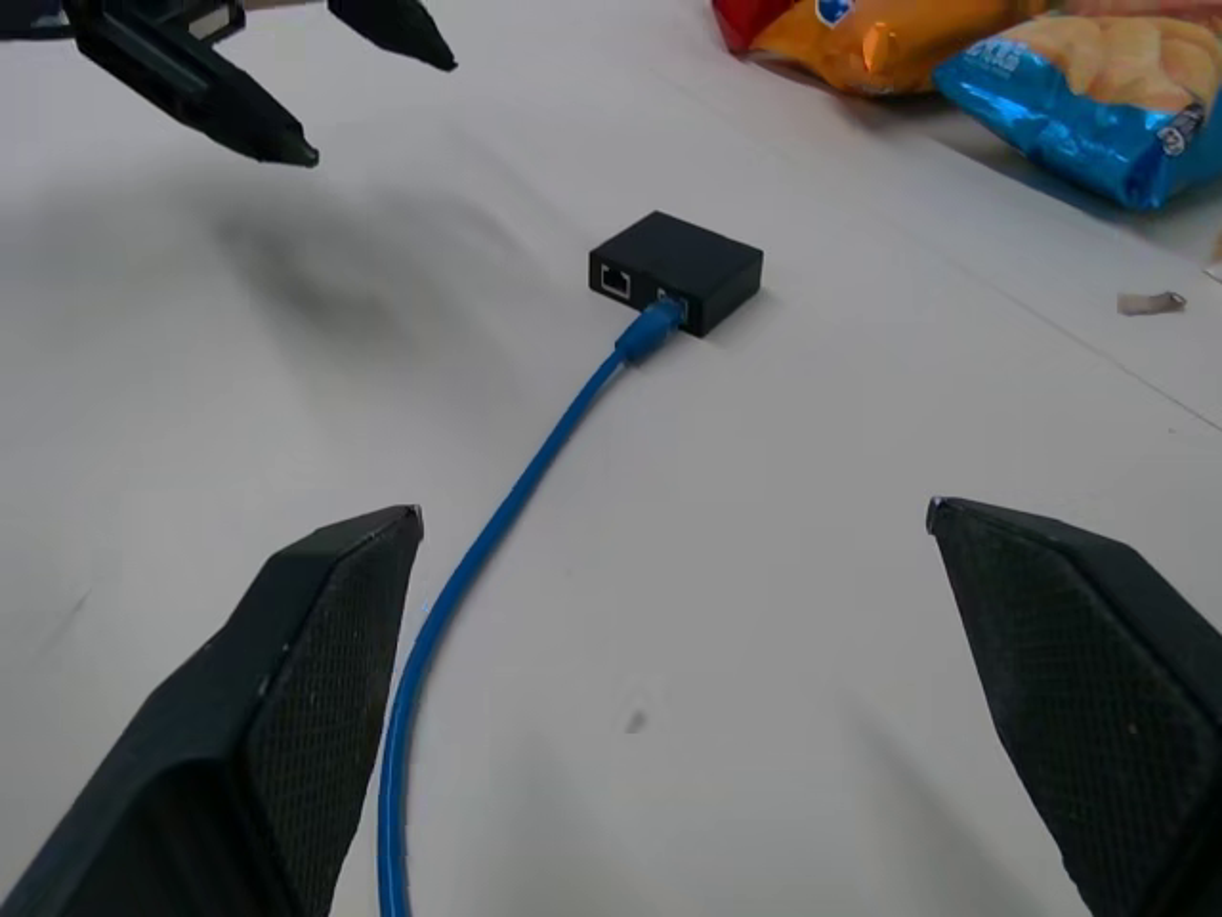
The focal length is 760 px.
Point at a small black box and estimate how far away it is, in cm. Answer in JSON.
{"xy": [663, 258], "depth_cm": 29.6}
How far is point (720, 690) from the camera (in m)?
0.183
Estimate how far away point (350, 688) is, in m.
0.076
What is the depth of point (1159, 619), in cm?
6.6
